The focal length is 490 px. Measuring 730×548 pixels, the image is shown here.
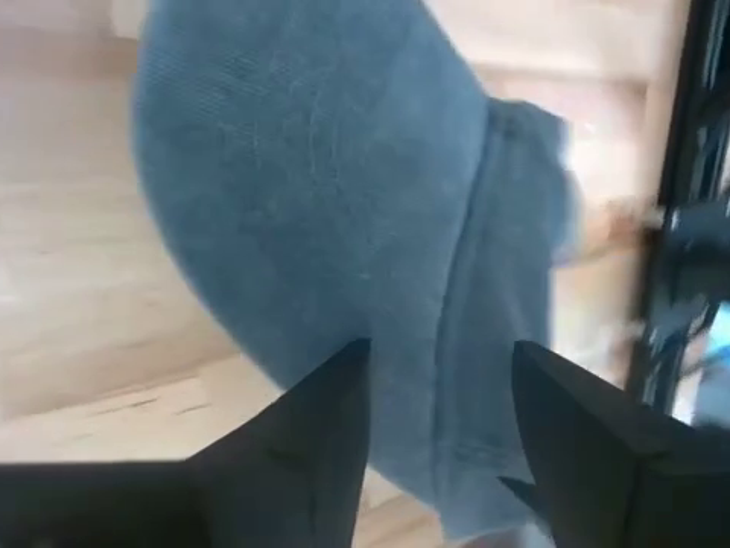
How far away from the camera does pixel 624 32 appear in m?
0.335

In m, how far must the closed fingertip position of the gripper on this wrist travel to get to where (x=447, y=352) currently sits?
0.016

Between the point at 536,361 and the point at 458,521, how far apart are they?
6.2 cm

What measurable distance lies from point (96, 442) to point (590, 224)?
13.67 inches

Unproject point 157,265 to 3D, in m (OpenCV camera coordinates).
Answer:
(-0.087, -0.003, 0.214)

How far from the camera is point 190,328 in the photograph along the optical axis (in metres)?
0.229

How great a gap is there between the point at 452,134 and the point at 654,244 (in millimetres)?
384

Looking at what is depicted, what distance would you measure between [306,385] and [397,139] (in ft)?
0.222

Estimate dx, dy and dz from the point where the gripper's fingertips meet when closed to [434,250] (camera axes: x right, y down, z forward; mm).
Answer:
(-1, -25, 16)

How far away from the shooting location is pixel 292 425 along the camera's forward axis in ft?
0.219

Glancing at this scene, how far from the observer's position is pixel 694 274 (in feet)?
1.362

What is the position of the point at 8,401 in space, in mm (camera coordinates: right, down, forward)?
(-137, 49, 199)

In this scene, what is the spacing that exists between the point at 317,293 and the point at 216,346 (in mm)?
132

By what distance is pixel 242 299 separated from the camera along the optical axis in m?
0.122

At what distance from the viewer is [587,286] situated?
39.2cm

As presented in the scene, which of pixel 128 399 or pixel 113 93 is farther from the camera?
pixel 128 399

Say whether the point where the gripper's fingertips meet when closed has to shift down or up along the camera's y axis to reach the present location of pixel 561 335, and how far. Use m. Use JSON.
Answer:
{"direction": "down", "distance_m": 0.031}

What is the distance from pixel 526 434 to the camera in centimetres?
9.5

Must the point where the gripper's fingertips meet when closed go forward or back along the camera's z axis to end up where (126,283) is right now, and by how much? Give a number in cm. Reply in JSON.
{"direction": "forward", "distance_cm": 10.2}

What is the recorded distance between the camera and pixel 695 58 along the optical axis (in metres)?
0.373

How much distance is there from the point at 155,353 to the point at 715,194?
18.61 inches

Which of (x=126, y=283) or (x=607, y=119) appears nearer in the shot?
(x=126, y=283)

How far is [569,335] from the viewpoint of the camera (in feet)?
1.301

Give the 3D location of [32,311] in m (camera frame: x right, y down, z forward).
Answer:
(-0.125, 0.014, 0.195)

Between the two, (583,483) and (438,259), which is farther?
(438,259)

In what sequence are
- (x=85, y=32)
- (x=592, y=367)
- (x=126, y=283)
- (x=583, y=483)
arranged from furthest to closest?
(x=592, y=367) → (x=126, y=283) → (x=85, y=32) → (x=583, y=483)

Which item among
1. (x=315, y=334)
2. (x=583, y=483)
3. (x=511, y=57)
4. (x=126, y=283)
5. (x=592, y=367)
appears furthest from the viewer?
(x=592, y=367)
